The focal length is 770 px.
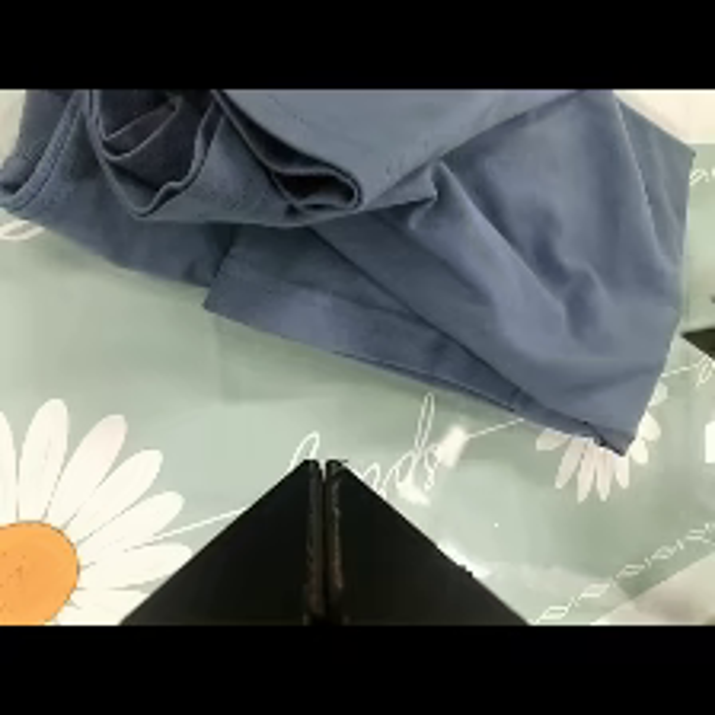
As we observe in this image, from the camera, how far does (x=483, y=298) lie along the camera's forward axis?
0.322 meters

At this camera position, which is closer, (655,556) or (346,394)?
(346,394)

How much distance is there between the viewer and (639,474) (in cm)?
44.9

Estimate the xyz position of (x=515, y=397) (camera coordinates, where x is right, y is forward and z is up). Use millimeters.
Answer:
(89, 375, -13)

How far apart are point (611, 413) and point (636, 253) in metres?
0.088

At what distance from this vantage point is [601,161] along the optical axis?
0.390m

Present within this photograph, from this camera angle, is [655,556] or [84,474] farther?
[655,556]

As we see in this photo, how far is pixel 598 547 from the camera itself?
43.3 centimetres

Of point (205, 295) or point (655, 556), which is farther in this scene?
point (655, 556)

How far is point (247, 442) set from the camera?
29.5 cm

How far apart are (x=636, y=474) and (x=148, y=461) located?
0.988 ft

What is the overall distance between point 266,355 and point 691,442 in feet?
1.026

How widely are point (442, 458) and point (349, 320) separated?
8.5 cm

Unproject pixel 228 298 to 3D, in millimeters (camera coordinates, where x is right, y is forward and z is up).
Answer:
(-39, 283, 26)

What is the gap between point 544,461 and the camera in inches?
15.69

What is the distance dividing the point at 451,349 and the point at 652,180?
0.172m

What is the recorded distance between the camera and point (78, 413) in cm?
25.6

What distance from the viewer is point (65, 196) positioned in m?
0.246

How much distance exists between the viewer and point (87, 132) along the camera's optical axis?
24.6cm

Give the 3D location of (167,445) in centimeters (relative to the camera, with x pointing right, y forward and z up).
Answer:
(-6.0, 27.6, -2.7)

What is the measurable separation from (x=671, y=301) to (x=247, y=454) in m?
0.267
